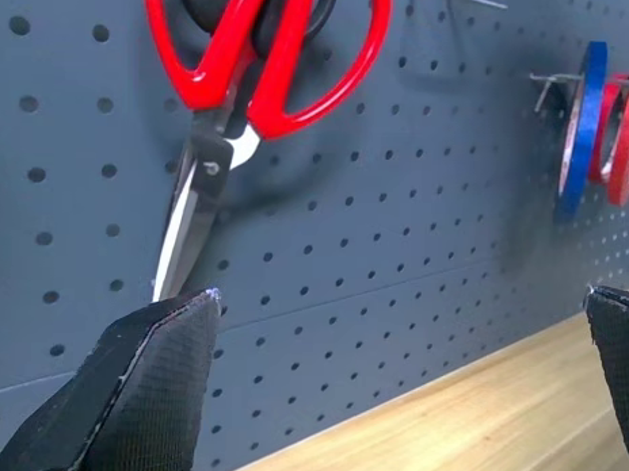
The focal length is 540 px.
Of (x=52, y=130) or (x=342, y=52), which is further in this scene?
(x=342, y=52)

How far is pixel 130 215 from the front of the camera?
0.229 metres

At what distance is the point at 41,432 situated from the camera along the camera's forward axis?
64mm

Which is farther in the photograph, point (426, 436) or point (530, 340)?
point (530, 340)

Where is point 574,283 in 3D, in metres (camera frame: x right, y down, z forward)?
(0.247, 0.046, 0.493)

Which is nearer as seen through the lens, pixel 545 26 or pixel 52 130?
pixel 52 130

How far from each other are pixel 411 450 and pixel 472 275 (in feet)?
0.433

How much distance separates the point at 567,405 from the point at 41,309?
1.193 ft

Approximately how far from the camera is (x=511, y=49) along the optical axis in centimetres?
32.3

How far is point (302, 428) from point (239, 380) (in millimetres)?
73

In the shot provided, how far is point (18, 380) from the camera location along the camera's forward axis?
0.759 ft

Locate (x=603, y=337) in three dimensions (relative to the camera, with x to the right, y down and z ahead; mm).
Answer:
(54, 19, 96)

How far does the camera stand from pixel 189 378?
3.50 inches

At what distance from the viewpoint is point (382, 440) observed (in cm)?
35.1

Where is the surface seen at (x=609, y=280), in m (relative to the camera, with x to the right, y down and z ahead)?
(0.309, 0.048, 0.538)

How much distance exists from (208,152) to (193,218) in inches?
1.01

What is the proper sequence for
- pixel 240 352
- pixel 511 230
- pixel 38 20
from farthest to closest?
pixel 511 230 > pixel 240 352 > pixel 38 20

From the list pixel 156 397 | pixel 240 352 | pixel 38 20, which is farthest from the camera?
pixel 240 352

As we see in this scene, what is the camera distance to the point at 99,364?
0.073m

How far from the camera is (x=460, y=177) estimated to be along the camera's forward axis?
1.114 feet

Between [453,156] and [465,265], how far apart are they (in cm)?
8.9

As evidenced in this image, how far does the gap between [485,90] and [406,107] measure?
0.065 m

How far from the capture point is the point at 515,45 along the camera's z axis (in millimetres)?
324
